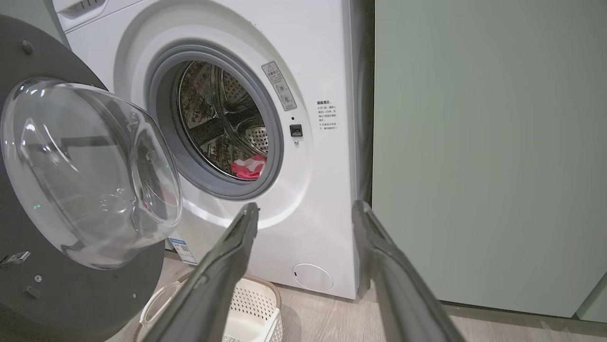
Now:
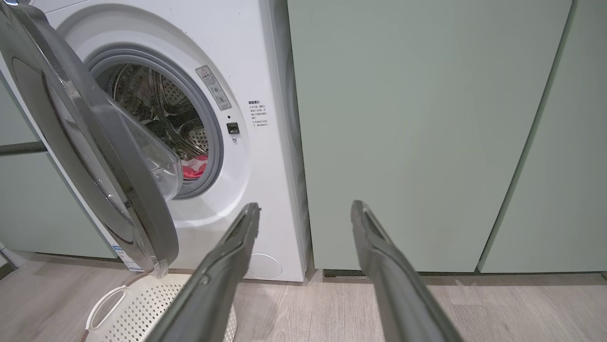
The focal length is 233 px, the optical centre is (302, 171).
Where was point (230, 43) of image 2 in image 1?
[302, 36]
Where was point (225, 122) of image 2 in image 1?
[287, 123]
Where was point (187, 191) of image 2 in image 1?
[242, 192]
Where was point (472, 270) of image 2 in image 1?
[569, 315]
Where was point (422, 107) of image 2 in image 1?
[537, 114]
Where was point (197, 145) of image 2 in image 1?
[252, 144]
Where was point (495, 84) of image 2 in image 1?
out of view
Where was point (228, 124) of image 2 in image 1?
[291, 126]
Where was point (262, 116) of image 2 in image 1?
[331, 118]
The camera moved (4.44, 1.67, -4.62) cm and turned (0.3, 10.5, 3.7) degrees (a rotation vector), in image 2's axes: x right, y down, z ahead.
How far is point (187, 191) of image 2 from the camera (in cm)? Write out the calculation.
Match in image 1: (242, 192)
Lens distortion: small
Corrected for the turn = (242, 192) rotated by (-0.3, -10.5, -3.7) degrees = (195, 200)
Disparity in y = 200 − 191 = 9 px, too small to triangulate
Depth ≈ 56.8 cm
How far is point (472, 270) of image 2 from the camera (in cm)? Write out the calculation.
Match in image 1: (569, 315)
Lens distortion: too large to triangulate
Depth ≈ 57.5 cm
